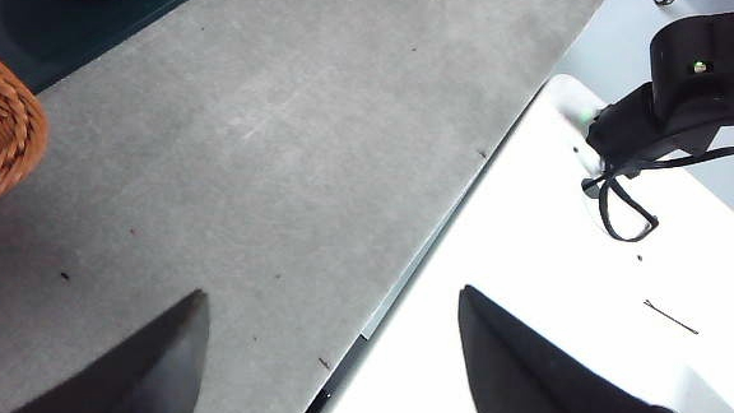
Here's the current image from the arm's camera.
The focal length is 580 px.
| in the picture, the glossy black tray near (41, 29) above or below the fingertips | above |
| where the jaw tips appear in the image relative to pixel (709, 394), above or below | above |
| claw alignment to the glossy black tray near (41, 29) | 192 millimetres left, then 21 millimetres up |
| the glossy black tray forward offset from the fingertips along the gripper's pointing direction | 279 millimetres |
